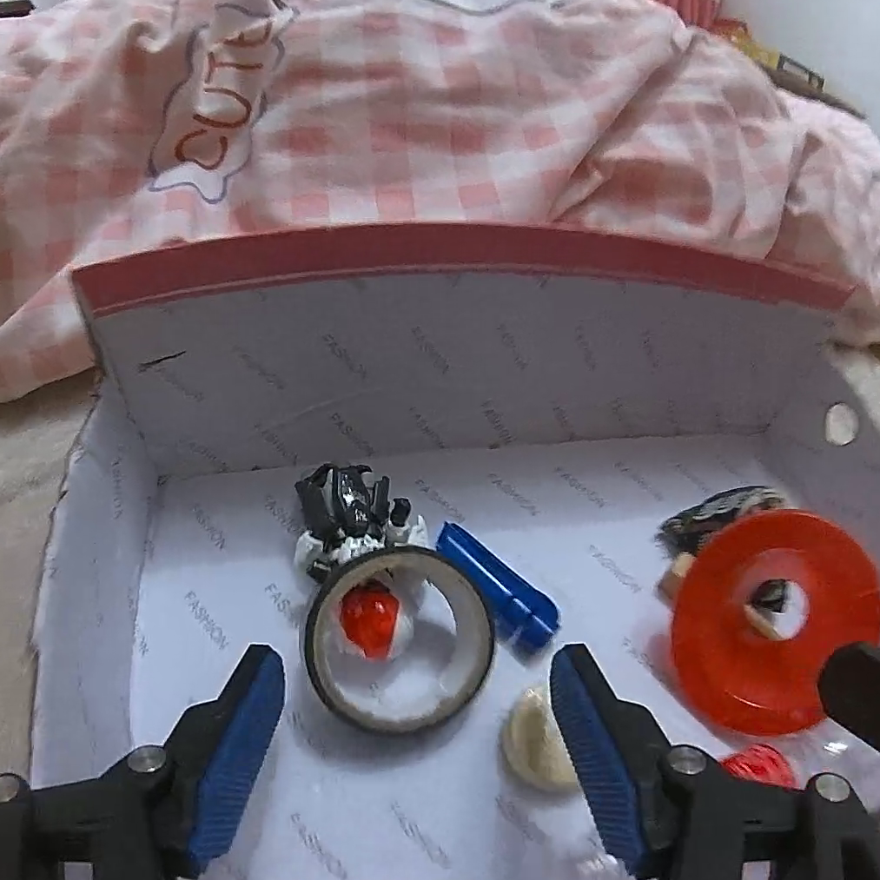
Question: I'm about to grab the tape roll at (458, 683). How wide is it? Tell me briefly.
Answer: roughly 4.8 cm

